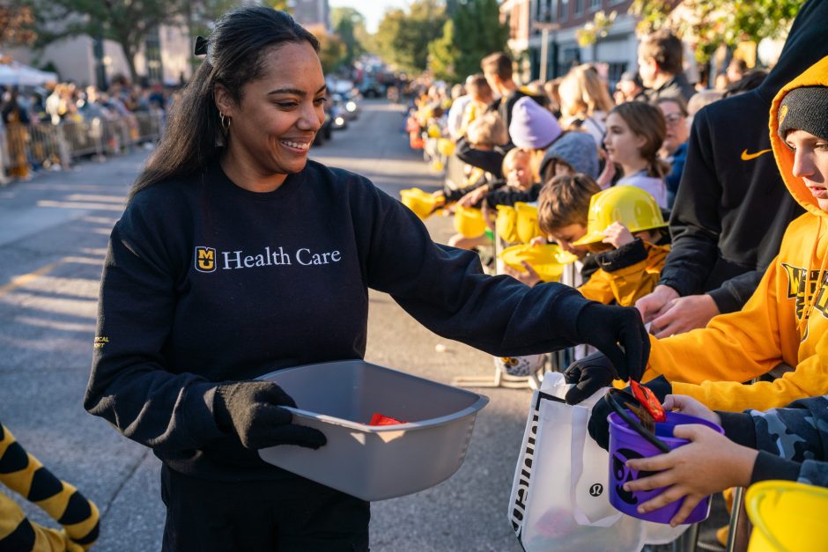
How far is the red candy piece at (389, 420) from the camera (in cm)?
198.4
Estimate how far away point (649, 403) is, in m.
1.692
